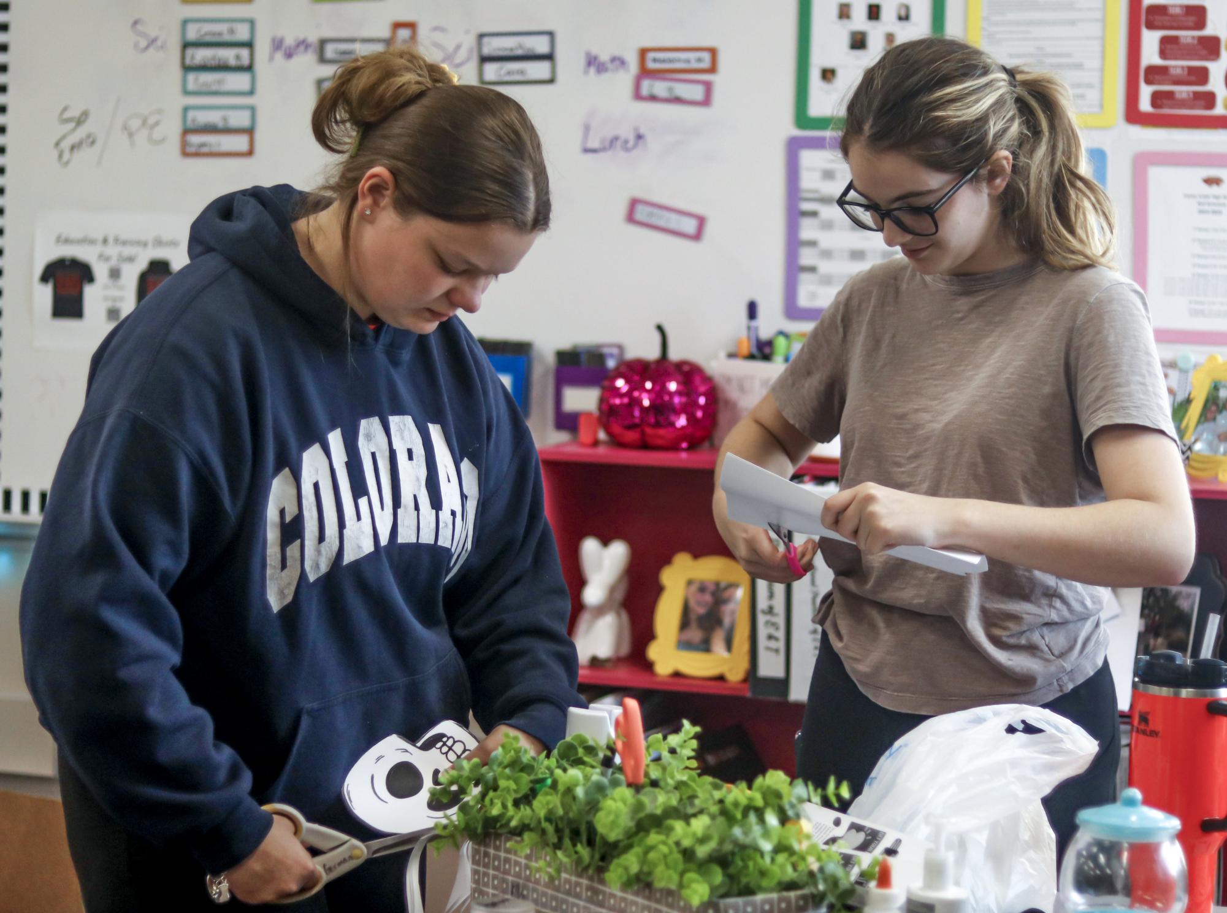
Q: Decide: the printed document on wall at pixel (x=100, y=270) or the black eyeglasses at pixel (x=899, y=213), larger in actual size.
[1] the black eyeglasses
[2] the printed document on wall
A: [2]
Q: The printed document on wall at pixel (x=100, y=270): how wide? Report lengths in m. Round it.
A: 0.2 metres
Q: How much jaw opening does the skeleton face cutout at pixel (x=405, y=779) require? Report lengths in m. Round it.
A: 0.1 metres
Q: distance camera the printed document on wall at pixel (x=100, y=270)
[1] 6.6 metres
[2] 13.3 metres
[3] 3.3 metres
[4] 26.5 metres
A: [3]
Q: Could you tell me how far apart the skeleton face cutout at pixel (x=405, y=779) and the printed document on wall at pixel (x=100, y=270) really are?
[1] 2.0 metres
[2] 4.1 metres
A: [1]
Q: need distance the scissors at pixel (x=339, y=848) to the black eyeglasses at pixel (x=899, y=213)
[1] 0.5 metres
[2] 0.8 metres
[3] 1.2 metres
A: [2]
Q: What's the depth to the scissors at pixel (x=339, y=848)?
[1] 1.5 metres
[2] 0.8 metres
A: [1]
